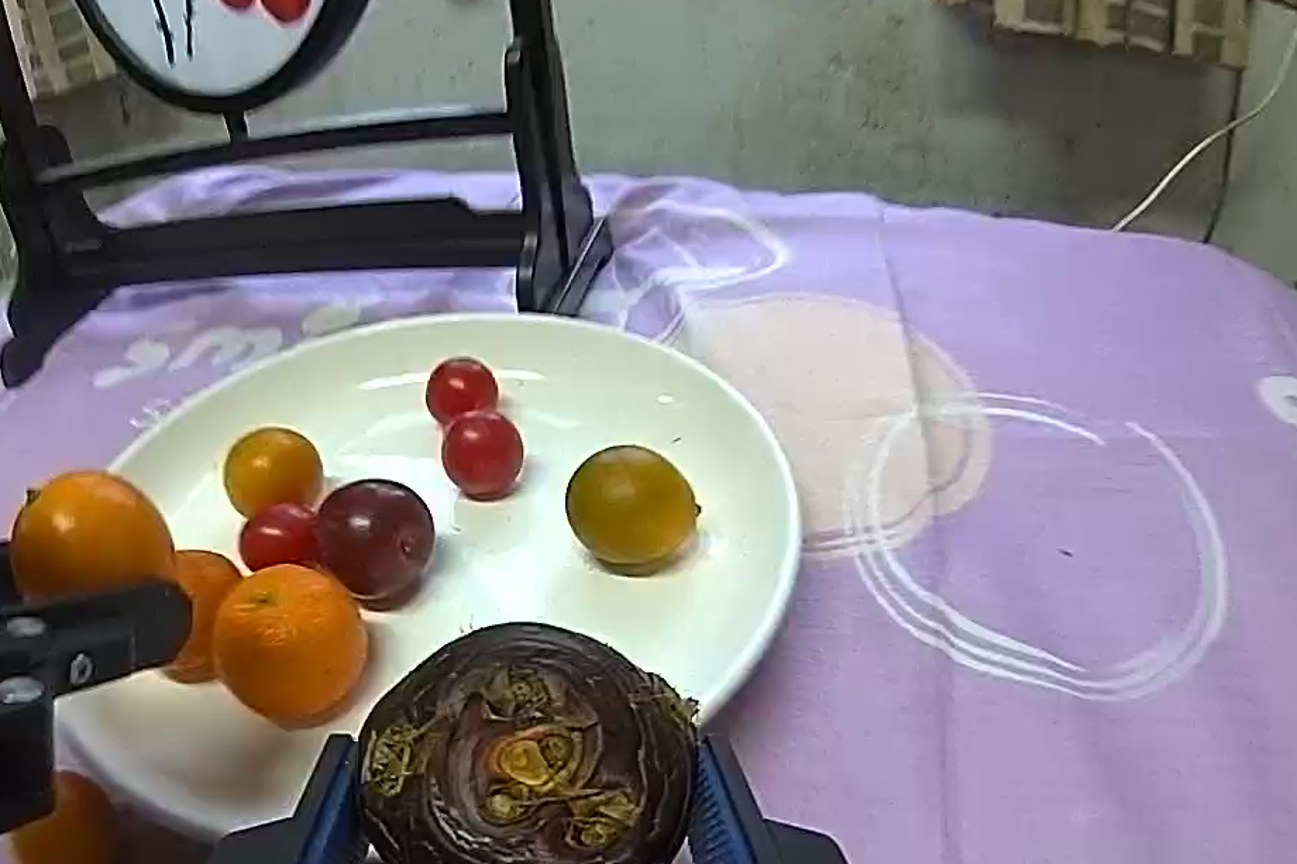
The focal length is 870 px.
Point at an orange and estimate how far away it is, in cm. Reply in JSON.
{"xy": [286, 630], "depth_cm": 23.3}
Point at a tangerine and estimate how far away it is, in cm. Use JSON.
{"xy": [83, 534], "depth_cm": 18.0}
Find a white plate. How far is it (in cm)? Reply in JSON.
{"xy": [584, 388], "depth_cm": 34.6}
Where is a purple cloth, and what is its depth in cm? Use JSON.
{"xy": [1141, 649], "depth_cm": 22.3}
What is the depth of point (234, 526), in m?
0.325
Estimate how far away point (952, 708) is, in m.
0.225
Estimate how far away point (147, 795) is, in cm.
20.1
